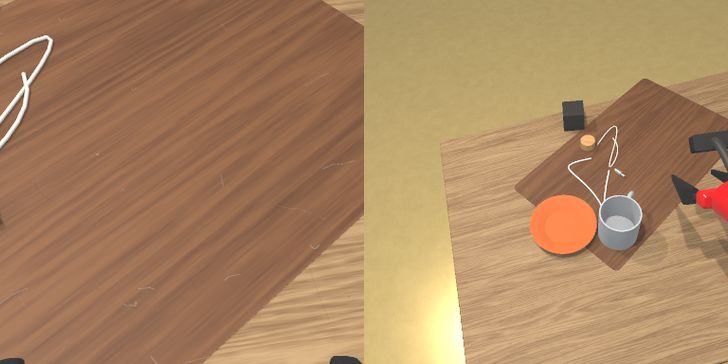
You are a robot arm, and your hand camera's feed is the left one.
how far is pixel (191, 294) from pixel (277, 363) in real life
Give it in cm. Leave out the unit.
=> 5.8
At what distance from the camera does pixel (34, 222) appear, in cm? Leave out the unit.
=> 28.8
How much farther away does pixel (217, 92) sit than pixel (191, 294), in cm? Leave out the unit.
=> 8.9
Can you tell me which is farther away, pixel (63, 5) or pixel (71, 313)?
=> pixel (63, 5)
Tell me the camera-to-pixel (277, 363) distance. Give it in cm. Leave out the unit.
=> 25.4
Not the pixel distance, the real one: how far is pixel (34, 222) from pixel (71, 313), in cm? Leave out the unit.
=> 6.4
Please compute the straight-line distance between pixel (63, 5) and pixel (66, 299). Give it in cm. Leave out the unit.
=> 26.7
